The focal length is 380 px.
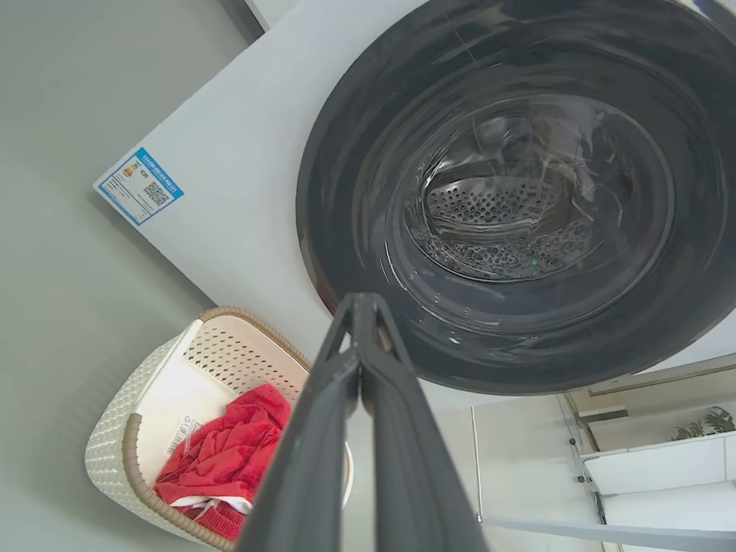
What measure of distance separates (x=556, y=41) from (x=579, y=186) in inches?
6.50

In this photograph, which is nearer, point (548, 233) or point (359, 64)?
point (359, 64)

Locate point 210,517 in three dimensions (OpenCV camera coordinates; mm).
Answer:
(-176, 272, 396)

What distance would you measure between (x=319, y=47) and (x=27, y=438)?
486mm

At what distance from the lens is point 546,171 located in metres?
0.421

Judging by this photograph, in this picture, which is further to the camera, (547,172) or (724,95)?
(547,172)

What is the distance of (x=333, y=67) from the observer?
0.355 m

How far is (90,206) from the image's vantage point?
489 millimetres

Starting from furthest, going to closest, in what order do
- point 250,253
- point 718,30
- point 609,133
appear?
1. point 250,253
2. point 609,133
3. point 718,30

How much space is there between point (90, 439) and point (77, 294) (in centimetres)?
17.6

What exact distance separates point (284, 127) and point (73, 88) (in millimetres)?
367

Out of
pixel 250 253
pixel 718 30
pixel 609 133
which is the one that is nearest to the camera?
pixel 718 30

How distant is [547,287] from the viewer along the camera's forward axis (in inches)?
19.98

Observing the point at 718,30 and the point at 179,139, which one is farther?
the point at 179,139

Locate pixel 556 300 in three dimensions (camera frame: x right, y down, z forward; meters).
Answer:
(0.254, 0.034, 0.505)

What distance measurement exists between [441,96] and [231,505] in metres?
0.499

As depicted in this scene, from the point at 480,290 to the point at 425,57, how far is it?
0.312m

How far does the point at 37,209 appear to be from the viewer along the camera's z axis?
1.414 feet

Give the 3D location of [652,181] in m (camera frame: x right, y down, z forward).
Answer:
(0.283, -0.095, 0.375)

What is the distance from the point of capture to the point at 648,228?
0.406m

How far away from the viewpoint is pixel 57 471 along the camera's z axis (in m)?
0.367

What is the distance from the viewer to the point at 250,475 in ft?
1.428

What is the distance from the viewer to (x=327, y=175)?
405 millimetres
